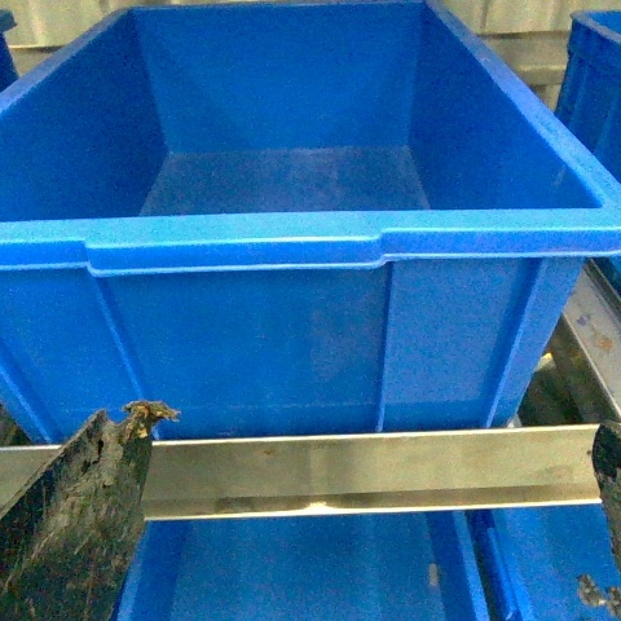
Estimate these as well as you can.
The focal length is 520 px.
In the gripper's forward direction, the gap from the tips to the bare box near (x=362, y=238) measures 0.116 meters.
